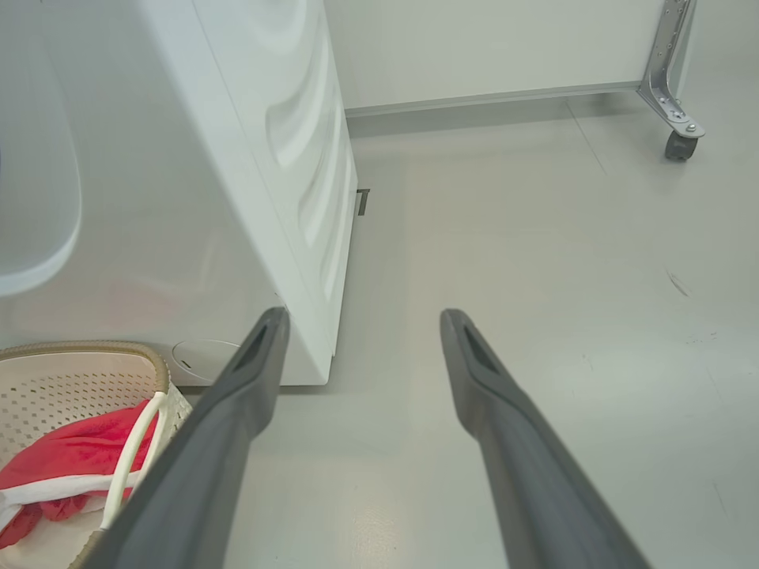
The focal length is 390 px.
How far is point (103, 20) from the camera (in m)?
0.168
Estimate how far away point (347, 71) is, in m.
0.727
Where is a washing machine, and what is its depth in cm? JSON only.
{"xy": [101, 172], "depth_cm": 23.0}
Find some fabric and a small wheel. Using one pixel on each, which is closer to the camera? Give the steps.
Fabric: pixel (52, 483), depth ≈ 33.9 cm
Small wheel: pixel (681, 145), depth ≈ 60.3 cm
Comparison: 33.9 < 60.3
Answer: fabric
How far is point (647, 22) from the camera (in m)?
0.607
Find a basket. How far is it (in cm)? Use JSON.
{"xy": [42, 386], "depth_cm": 42.8}
